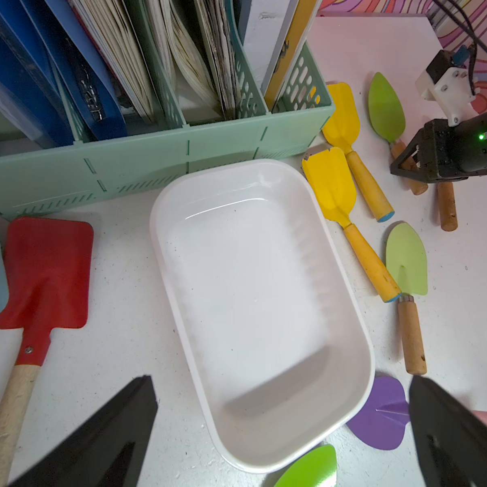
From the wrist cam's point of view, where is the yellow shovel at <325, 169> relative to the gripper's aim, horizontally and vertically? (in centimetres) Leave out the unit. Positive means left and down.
[-6.2, 0.0]
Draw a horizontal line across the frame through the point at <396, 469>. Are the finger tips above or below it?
above
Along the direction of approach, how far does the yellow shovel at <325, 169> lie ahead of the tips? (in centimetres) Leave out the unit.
30.7
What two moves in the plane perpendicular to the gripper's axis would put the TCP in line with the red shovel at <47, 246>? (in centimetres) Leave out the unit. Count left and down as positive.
[21.1, 2.8]
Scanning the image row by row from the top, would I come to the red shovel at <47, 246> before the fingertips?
yes
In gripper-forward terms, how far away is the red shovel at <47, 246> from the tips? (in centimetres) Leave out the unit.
15.6
